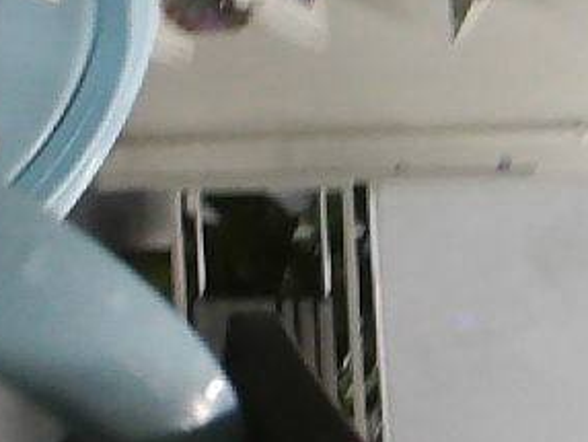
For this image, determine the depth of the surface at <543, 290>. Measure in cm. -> 193.0 cm.
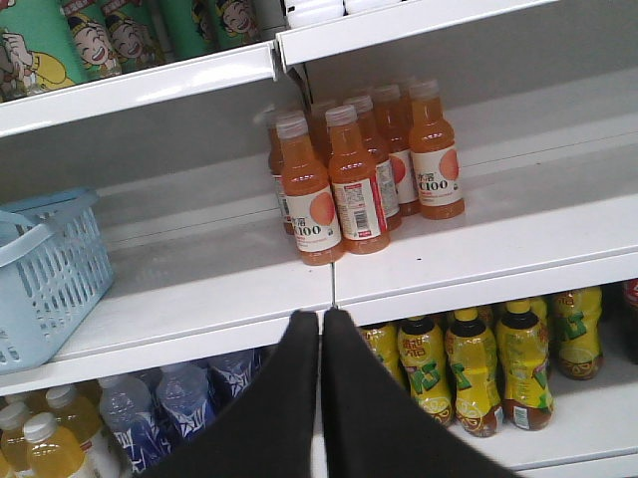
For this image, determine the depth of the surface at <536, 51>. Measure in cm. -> 78.7 cm.
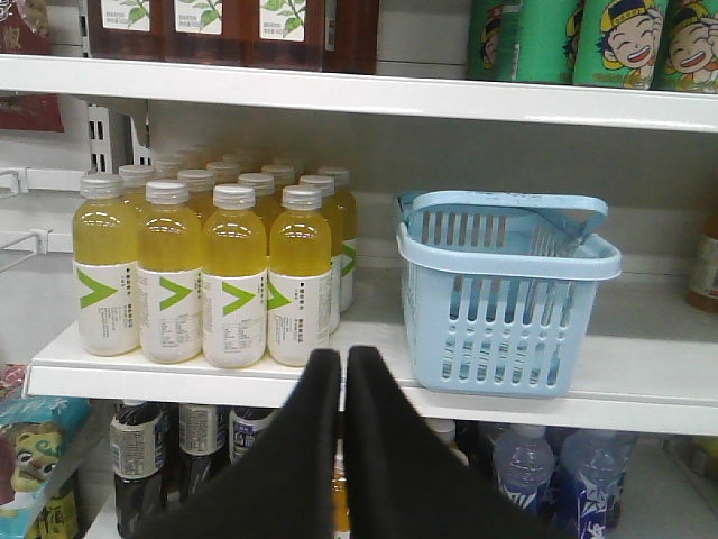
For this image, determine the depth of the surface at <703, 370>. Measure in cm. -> 62.2 cm.
